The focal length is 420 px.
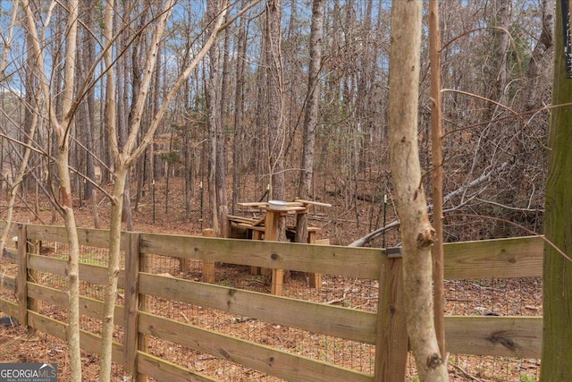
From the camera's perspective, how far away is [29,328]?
4.88 m

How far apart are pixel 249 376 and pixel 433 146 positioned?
10.5 feet

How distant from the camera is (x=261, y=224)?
6492 millimetres

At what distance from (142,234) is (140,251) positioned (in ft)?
0.45

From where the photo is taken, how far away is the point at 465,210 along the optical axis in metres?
7.77

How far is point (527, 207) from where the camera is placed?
714cm

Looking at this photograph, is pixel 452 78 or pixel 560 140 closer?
pixel 560 140

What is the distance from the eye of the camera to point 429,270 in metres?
0.93

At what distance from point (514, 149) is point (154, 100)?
1514 centimetres

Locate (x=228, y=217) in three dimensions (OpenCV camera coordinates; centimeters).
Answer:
(-98, 46, 723)

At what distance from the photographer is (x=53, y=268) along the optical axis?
4496 millimetres

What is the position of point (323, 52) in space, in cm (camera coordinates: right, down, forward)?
(97, -353, 1081)

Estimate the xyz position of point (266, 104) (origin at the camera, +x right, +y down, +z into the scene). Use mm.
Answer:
(-773, -3485, 17078)

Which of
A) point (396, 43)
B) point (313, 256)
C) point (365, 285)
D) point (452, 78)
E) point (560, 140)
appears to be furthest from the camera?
point (452, 78)

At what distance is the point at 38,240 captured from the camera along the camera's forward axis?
4863 millimetres

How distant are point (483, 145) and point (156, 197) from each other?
16137 millimetres

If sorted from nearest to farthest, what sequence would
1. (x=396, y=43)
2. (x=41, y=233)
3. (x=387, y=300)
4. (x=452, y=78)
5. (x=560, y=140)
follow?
1. (x=396, y=43)
2. (x=560, y=140)
3. (x=387, y=300)
4. (x=41, y=233)
5. (x=452, y=78)

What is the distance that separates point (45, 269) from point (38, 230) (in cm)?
48

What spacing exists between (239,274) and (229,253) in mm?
3794

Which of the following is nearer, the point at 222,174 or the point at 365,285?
the point at 365,285

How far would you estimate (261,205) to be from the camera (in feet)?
19.3

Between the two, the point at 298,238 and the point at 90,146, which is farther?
the point at 90,146

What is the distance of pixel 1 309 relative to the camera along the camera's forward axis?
533 centimetres
